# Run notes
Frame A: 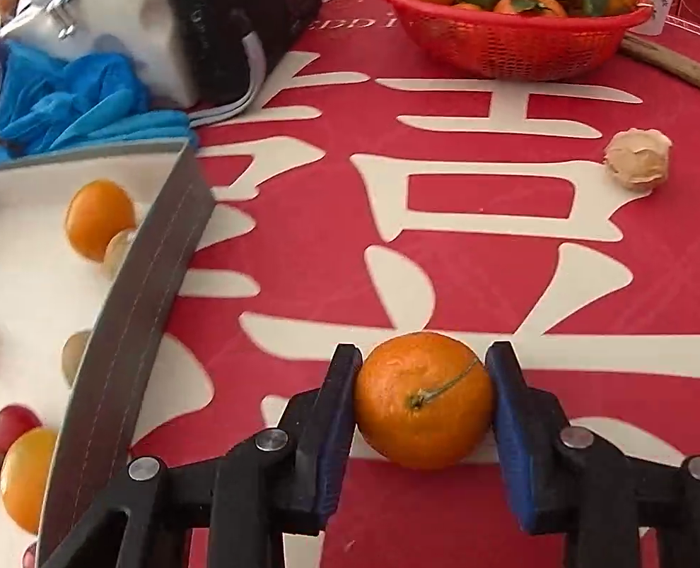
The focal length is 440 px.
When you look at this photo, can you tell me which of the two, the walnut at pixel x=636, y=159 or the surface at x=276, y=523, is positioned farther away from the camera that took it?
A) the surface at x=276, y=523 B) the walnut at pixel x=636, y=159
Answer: B
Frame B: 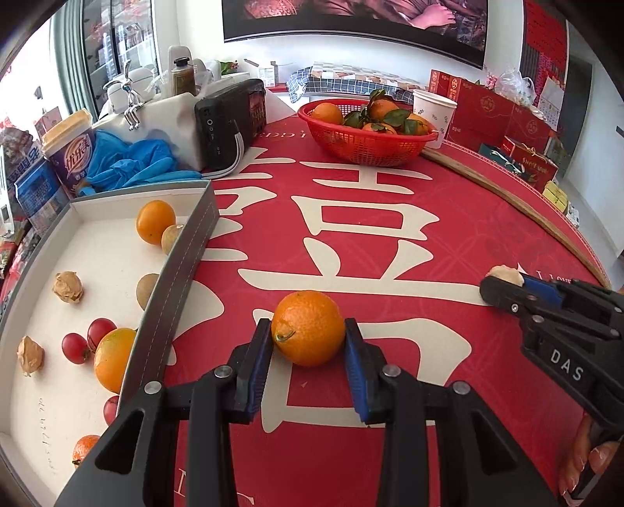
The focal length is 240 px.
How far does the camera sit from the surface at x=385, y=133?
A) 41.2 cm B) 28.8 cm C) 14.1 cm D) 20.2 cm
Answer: D
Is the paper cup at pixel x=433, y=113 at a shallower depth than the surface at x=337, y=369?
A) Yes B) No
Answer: B
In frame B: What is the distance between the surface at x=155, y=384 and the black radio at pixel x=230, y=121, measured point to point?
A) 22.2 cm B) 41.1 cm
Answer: A
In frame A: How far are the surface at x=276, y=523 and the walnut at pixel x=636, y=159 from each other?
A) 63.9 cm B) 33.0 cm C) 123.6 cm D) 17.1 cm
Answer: D
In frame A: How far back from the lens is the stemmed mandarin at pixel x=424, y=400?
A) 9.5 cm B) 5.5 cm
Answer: A
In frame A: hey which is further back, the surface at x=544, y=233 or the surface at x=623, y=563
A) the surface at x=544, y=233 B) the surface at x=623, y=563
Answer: A
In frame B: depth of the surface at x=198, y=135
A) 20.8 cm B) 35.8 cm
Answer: A
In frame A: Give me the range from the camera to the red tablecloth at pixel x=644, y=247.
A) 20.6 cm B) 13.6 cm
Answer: B
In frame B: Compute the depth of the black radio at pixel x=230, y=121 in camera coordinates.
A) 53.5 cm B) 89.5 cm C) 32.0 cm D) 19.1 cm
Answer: D
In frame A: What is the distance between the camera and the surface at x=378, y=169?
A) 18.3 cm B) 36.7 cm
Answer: A
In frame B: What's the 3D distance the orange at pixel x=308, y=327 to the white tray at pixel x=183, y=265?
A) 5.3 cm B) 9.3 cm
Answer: B
